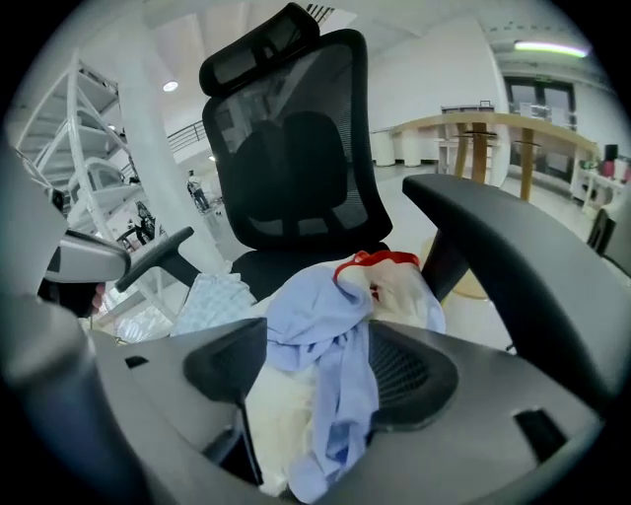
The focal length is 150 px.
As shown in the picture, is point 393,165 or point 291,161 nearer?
point 291,161

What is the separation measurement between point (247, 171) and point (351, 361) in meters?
0.466

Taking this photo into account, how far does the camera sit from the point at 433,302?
0.151m

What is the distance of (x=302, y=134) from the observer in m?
0.284

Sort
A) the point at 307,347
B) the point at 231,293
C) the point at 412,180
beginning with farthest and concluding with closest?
1. the point at 231,293
2. the point at 307,347
3. the point at 412,180

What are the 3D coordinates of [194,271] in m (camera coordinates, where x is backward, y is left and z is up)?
(-0.347, 0.344, -0.062)

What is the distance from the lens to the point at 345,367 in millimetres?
147

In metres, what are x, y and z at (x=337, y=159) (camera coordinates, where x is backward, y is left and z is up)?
(-0.287, -0.044, 0.193)

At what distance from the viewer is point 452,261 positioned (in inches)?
4.66

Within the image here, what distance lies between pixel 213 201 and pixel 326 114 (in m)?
3.845

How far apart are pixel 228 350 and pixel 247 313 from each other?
0.211 meters

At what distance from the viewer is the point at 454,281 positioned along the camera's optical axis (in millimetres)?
123

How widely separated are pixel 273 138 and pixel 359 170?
221 mm

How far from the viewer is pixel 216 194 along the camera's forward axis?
2918 mm

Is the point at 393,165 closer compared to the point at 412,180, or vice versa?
the point at 412,180

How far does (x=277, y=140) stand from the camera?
30.4cm

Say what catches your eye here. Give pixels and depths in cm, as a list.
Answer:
- light blue cloth [330, 335]: 17.4 cm

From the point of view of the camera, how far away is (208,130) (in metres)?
0.332
